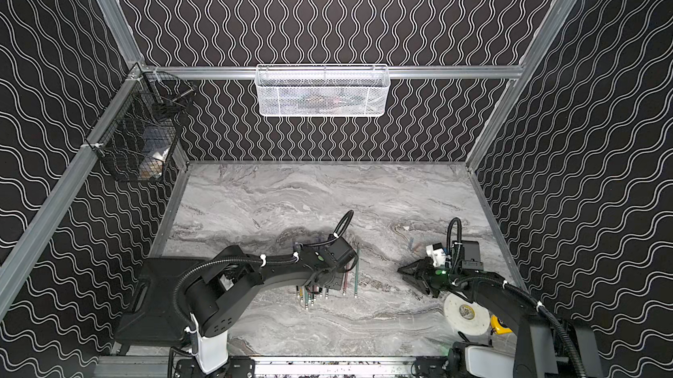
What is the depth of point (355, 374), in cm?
77.3
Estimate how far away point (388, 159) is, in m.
1.266
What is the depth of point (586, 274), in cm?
72.3
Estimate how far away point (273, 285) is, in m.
0.563
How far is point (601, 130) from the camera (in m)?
0.694
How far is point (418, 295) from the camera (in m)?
0.893
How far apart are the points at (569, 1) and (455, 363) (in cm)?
95.4
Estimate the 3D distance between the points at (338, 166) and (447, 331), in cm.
68.0
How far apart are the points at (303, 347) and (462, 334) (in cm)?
43.3
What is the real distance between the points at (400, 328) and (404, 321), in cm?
2.6
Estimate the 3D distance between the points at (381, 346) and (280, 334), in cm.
27.6
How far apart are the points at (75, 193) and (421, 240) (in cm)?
96.2
